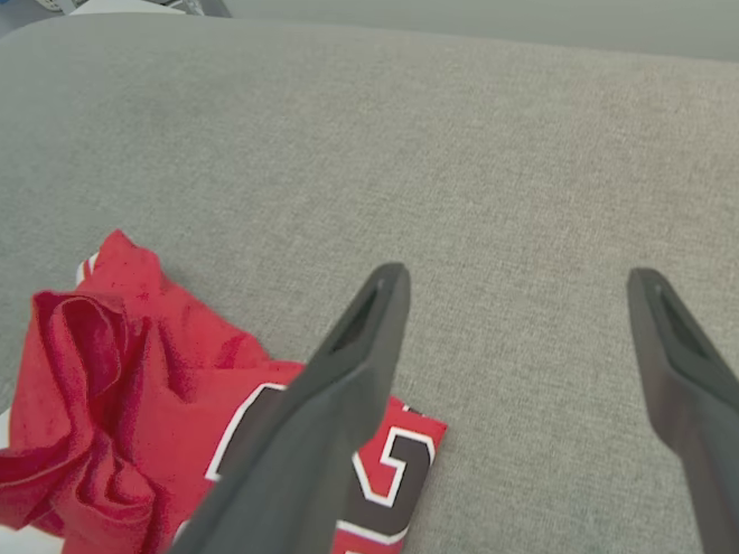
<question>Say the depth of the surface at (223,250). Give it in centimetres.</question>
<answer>34.0 cm</answer>
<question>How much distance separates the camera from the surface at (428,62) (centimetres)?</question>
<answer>39.5 cm</answer>
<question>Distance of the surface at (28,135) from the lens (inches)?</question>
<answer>18.8 in</answer>
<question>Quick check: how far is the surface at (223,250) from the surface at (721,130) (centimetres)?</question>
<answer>29.7 cm</answer>
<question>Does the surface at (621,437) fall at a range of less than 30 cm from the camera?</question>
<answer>Yes</answer>
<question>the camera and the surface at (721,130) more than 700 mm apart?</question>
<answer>No</answer>
